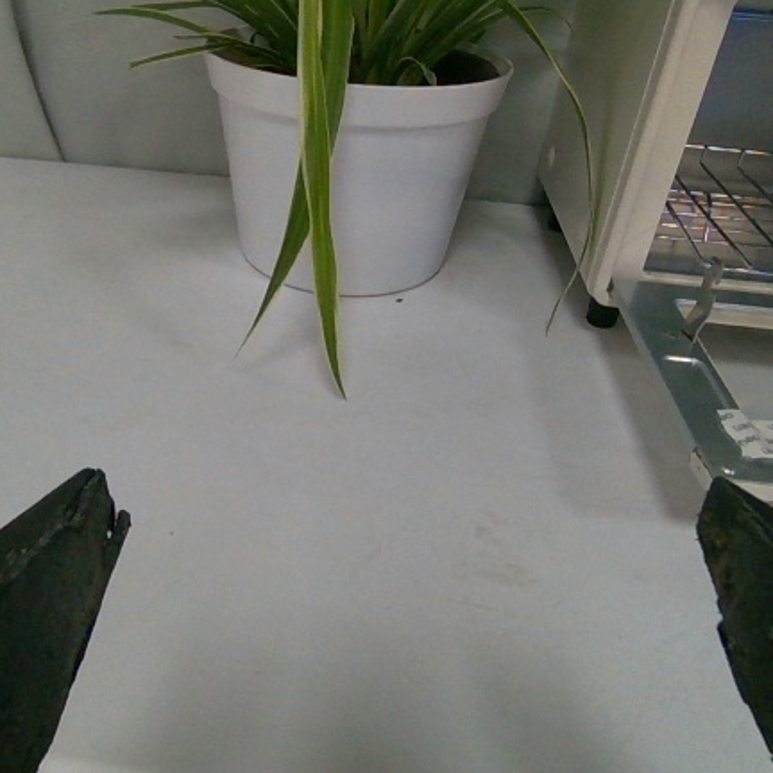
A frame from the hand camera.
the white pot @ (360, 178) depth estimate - 0.381 meters.
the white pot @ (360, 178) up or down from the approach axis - Down.
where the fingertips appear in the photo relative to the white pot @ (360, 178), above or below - Below.
